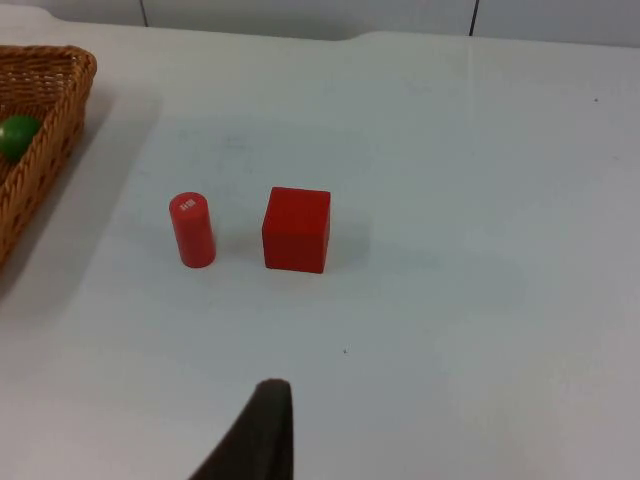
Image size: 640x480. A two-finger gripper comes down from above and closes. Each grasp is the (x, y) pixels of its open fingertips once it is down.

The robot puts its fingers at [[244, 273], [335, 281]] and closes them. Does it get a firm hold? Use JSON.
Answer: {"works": false, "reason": "misses"}

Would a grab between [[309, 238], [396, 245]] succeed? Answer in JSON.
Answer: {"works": false, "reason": "finger_hits_object"}

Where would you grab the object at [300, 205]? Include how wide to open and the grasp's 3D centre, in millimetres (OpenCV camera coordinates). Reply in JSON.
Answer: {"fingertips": [[255, 231], [341, 240]], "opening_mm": 70, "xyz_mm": [-17, -17, 491]}

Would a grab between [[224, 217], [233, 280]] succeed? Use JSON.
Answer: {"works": false, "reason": "slips"}

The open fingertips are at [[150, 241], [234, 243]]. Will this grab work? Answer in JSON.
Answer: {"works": true}

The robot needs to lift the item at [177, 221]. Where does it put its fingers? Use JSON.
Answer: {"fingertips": [[161, 239], [225, 225]]}

